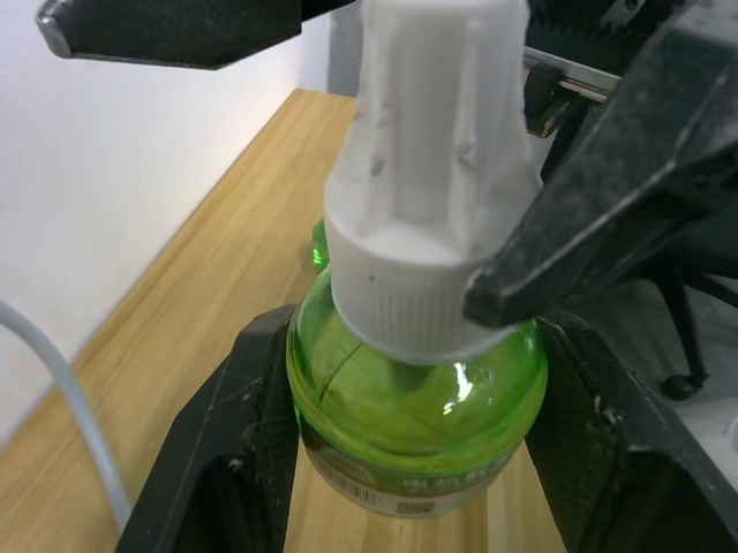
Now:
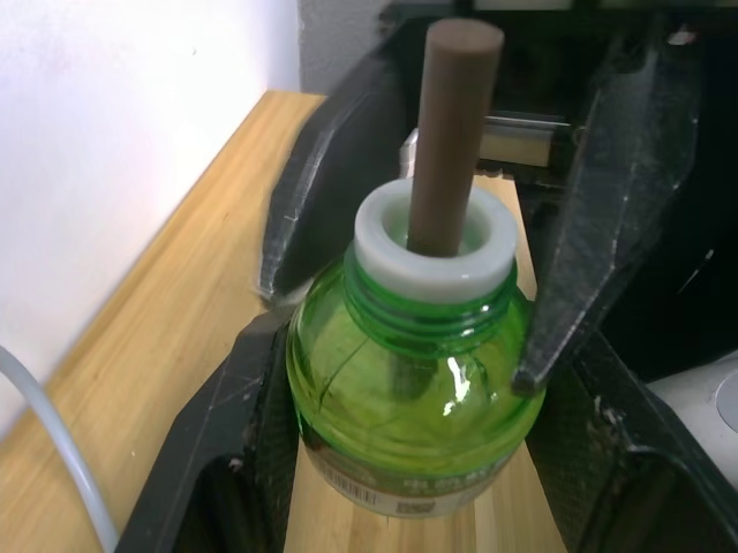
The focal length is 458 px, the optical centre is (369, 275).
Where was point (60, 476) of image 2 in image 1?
[82, 458]
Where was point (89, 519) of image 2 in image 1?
[109, 502]
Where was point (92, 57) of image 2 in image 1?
hidden
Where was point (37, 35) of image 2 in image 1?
hidden
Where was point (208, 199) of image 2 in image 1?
[234, 194]
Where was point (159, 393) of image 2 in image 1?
[180, 384]
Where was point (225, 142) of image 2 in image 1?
[253, 138]
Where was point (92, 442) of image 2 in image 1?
[114, 428]
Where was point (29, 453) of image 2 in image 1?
[52, 433]
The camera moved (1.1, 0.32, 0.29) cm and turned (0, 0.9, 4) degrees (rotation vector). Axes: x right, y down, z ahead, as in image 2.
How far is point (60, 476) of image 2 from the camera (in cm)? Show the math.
Match in image 1: (82, 458)
Lens distortion: small
With the camera's turn undone = (82, 458) rotated by (0, -0.9, -4) degrees = (86, 480)
Disparity in x = 86 − 60 = 26 px
Pixels from centre = 86 − 369 = -283 px
Depth = (focal length × move right − pixels from centre × move ahead) / disparity = (458 × 1.1 − (-283) × 0.29) / 26 = (503.8 − (-82.07)) / 26 = 585.87 / 26 = 22.5 cm
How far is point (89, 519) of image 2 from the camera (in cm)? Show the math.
Match in image 1: (109, 502)
Lens distortion: small
With the camera's turn undone = (109, 502) rotated by (0, -0.9, -4) degrees = (116, 522)
Disparity in x = 116 − 89 = 27 px
Pixels from centre = 116 − 369 = -253 px
Depth = (focal length × move right − pixels from centre × move ahead) / disparity = (458 × 1.1 − (-253) × 0.29) / 27 = (503.8 − (-73.37)) / 27 = 577.17 / 27 = 21.4 cm
